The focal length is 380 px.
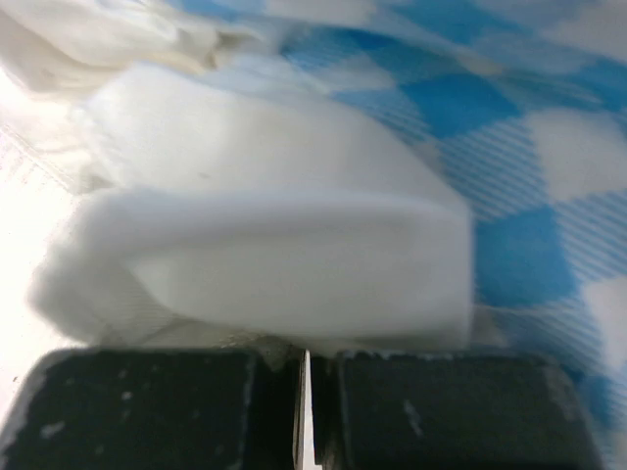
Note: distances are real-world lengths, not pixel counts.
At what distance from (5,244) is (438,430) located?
0.556ft

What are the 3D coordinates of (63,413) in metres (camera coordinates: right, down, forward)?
(-0.020, 0.014, 0.031)

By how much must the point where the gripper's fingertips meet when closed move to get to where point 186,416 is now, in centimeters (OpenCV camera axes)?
(-0.8, -0.2, -11.9)

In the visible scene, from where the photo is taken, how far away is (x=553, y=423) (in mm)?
30

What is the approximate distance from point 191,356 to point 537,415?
0.029 metres

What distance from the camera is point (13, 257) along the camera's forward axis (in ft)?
0.470

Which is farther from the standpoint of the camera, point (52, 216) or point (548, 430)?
point (52, 216)

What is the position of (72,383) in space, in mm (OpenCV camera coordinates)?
(-20, 12, 32)

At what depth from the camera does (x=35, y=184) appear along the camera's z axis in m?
0.146

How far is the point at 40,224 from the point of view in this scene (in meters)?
0.146

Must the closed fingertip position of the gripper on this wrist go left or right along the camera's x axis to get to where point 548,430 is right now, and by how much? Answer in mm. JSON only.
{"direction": "right", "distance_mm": 20}

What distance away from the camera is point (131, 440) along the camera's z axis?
0.029 meters

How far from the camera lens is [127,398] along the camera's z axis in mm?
31

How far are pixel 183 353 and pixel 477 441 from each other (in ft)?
0.082

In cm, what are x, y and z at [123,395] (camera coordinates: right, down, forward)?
(-1.6, 1.3, 3.2)

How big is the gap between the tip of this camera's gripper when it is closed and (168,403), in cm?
11.9

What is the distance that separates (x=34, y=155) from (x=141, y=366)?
0.151 m

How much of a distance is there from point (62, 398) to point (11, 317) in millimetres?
146

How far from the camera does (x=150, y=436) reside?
30mm

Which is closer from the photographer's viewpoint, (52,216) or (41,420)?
(41,420)

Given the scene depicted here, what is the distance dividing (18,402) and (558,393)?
0.045m

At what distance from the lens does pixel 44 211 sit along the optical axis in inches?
5.77

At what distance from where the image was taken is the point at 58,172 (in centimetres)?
14.7

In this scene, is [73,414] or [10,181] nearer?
[73,414]
